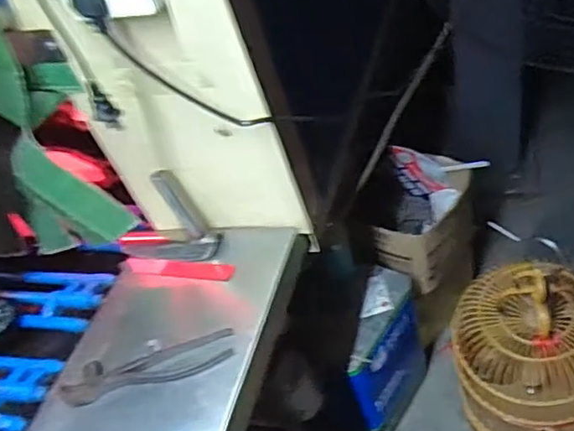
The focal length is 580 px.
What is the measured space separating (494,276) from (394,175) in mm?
359

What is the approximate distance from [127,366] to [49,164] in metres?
0.267

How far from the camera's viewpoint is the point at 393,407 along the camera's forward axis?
1.273m

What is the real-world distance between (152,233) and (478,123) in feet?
3.300

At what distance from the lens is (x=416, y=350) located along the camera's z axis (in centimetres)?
131.4

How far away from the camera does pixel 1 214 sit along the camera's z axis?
931 mm

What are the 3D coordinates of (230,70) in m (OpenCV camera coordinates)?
(-0.055, -0.154, 0.660)

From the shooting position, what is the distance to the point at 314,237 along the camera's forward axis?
841mm

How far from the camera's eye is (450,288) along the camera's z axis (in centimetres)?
137.8

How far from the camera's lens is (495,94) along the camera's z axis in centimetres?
150.2

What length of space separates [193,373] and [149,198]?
25.2 cm

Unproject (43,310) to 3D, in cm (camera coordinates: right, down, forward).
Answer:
(-33.7, 14.0, 91.4)

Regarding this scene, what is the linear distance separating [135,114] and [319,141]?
236 mm

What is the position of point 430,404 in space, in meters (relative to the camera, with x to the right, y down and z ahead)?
(0.342, 0.450, 1.311)

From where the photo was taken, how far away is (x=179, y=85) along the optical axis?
2.244ft

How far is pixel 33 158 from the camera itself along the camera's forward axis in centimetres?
77.8

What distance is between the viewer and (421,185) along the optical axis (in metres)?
1.401
